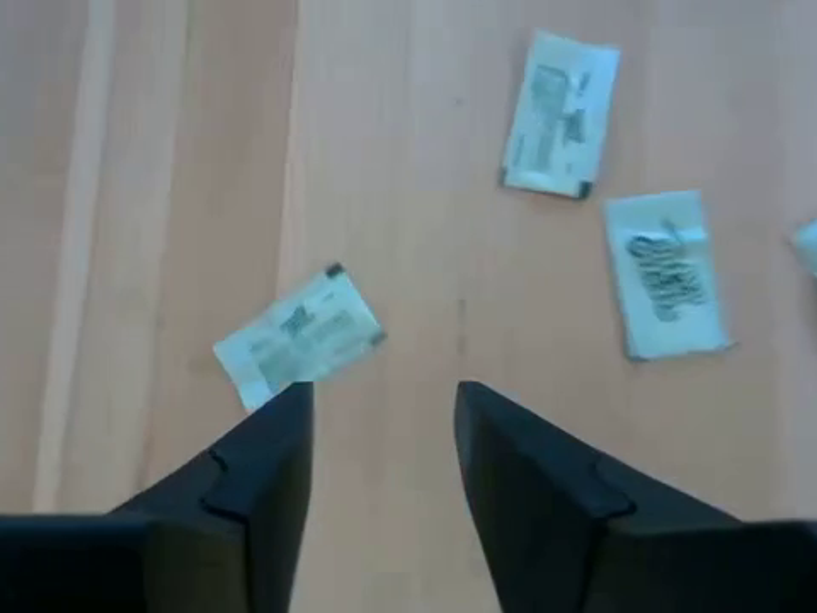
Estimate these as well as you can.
Input: Give an estimate of the overall length of the pale Stevia packet at (317, 331). (Unit: cm) Tell me briefly.
Output: around 6.1 cm
Input: Find the true width of the pale Stevia packet at (317, 331). (Unit: cm) Tell me briefly.
Output: The pale Stevia packet at (317, 331): about 3.5 cm.
